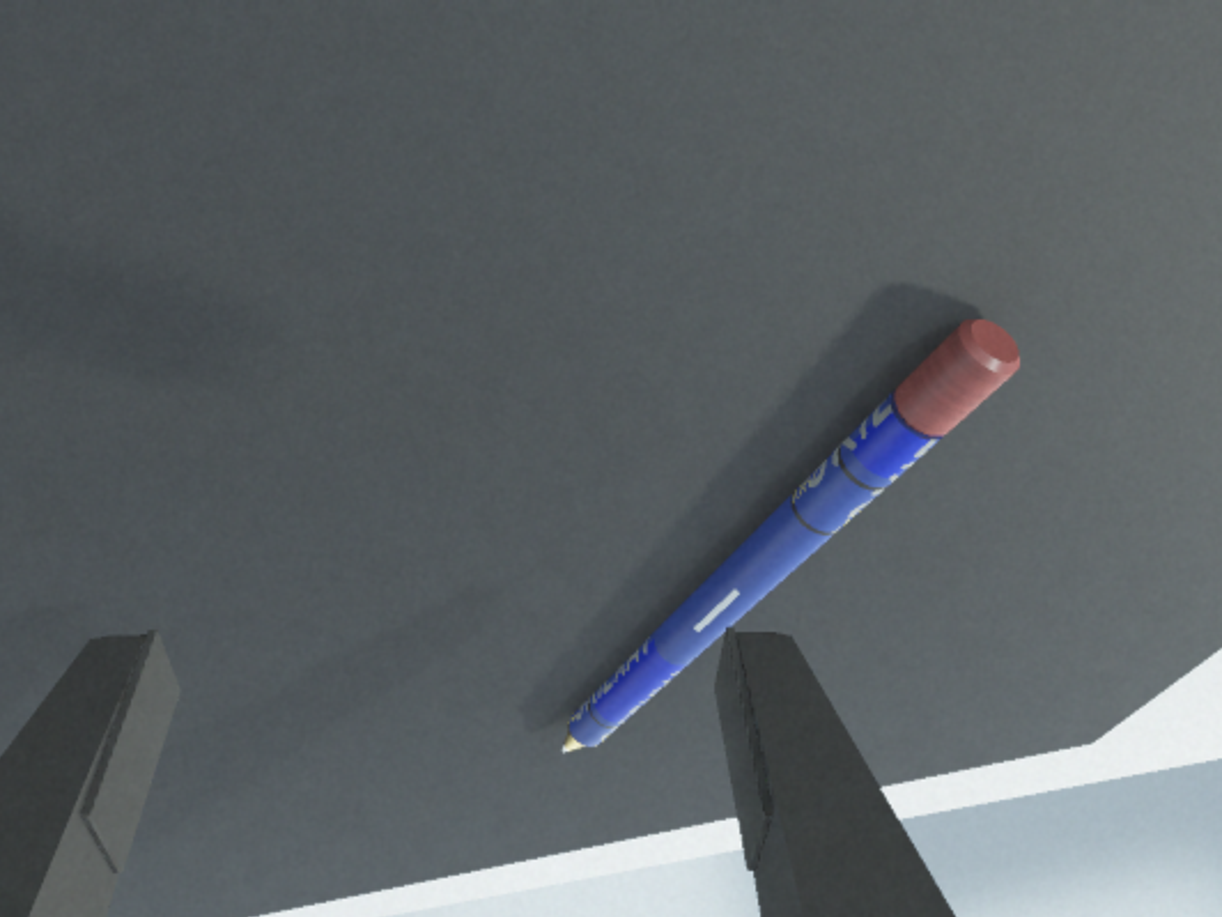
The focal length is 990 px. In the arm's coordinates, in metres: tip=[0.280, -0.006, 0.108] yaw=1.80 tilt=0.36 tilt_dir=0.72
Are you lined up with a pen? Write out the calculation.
Pen: pixel (809, 515)
Spot straight below the gripper: (418, 489)
Gap right in the picture ≈ 0.058 m
Gap up in the picture ≈ -0.012 m
Picture right, in the arm's axes = (cos(yaw), sin(yaw)) = (cos(1.80), sin(1.80)) = (-0.227, 0.974)
Picture up, in the arm's axes = (-sin(yaw), cos(yaw)) = (-0.974, -0.227)
Move = gap right × picture right + gap up × picture up = 0.058 × (-0.227, 0.974) + (-0.012) × (-0.974, -0.227) = (-0.001, 0.059) m
Goal = tip + move = (0.280, -0.006) + (-0.001, 0.059) = (0.279, 0.053) m
Length of the move = √((-0.001)² + 0.059²) = 0.059 m
Lined up (within 0.02 m)? 0.059 ≥ 0.02, so no
